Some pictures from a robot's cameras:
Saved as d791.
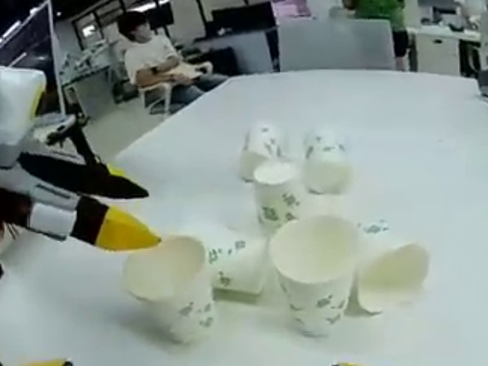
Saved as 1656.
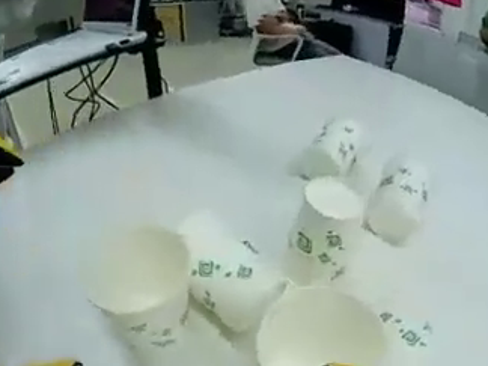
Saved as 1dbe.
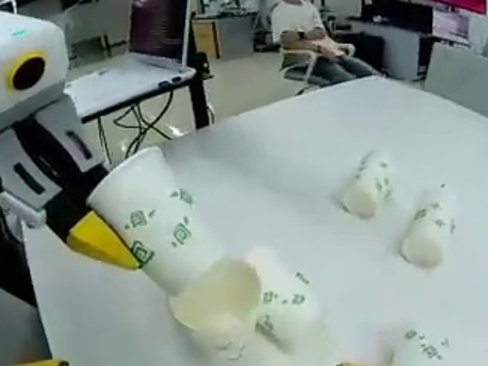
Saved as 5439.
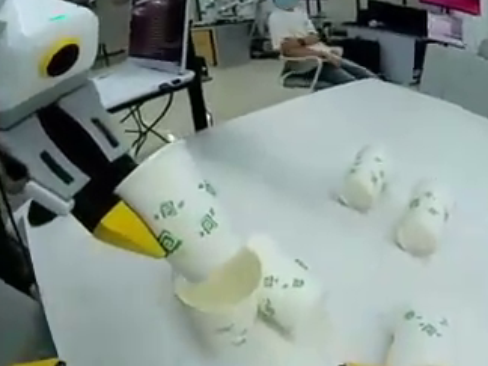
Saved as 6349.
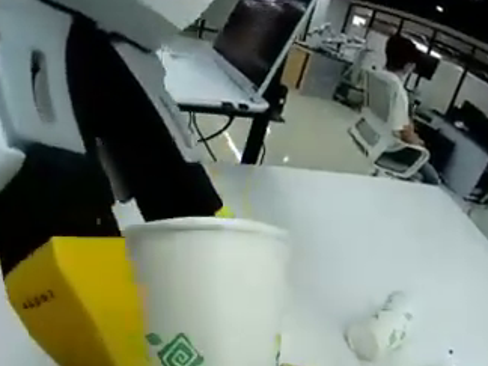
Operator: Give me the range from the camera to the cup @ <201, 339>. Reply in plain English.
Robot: Depth: 7.8 cm.
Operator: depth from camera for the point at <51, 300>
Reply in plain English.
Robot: Looks like 5.2 cm.
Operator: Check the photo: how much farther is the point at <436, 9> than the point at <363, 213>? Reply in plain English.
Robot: I'd say 338.7 cm.
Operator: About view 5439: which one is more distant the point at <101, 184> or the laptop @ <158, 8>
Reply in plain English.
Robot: It would be the laptop @ <158, 8>.
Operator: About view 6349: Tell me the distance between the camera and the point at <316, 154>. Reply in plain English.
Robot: 283.5 cm, roughly.
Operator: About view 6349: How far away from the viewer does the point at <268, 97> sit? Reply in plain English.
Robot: The camera is 62.4 cm from the point at <268, 97>.
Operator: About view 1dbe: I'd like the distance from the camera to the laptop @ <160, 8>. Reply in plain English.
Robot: It's 56.5 cm away.
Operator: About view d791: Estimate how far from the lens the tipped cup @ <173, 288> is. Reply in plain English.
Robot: 22.7 cm.
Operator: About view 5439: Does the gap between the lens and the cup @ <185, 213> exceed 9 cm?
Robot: Yep.
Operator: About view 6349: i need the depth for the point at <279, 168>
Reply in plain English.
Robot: About 67.9 cm from the camera.
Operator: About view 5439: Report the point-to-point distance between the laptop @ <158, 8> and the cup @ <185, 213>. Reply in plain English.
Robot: Just about 58.0 cm.
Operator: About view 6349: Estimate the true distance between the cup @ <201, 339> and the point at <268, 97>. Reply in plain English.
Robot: It's about 59.1 cm.
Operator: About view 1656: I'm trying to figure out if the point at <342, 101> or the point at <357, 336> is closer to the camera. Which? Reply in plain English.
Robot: Going with the point at <357, 336>.
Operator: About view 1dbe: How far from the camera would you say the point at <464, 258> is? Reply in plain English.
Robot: It's roughly 35.2 cm from the lens.
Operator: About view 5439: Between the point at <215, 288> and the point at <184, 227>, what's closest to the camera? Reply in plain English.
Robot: The point at <184, 227> is nearer.
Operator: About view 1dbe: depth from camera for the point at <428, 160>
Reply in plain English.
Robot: 56.9 cm.
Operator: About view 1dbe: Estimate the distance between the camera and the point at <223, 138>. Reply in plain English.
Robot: 67.1 cm from the camera.
